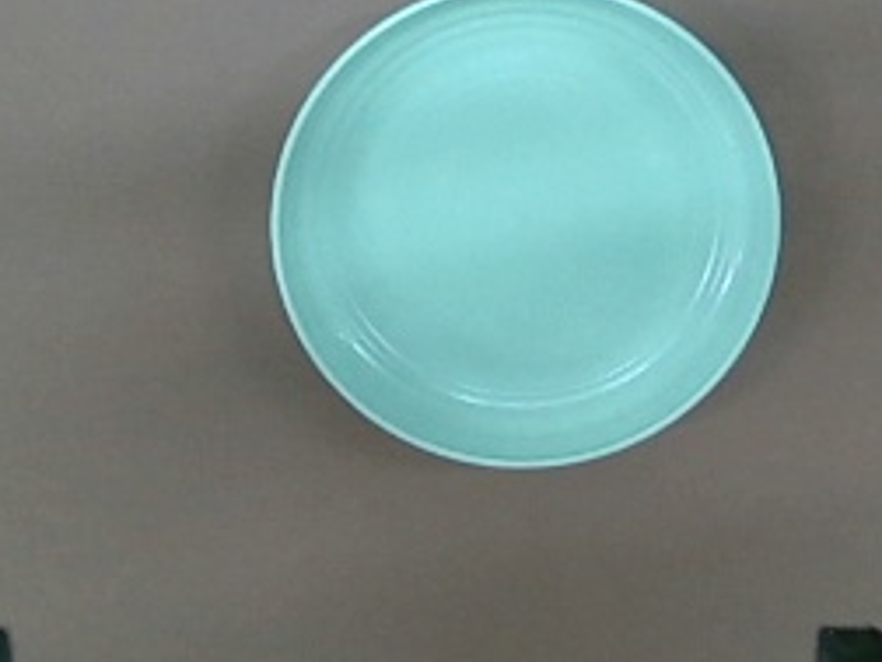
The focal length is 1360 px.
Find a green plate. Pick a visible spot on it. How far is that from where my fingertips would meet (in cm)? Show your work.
Where the fingertips would meet: pixel (419, 658), depth ≈ 16.4 cm
Green plate: pixel (530, 197), depth ≈ 54.7 cm
Ahead = object depth - fingertip depth = 54.7 - 16.4 = 38.3 cm
Right of the fingertips ≈ 2.1 cm
Down from the fingertips ≈ -4.1 cm
Distance = sqrt(ahead^2 + right^2 + down^2) = sqrt(38.3^2 + 2.1^2 + (-4.1)^2) = 38.6 cm
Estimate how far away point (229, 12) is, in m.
0.531
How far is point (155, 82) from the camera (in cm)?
53.6
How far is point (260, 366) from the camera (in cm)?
56.2
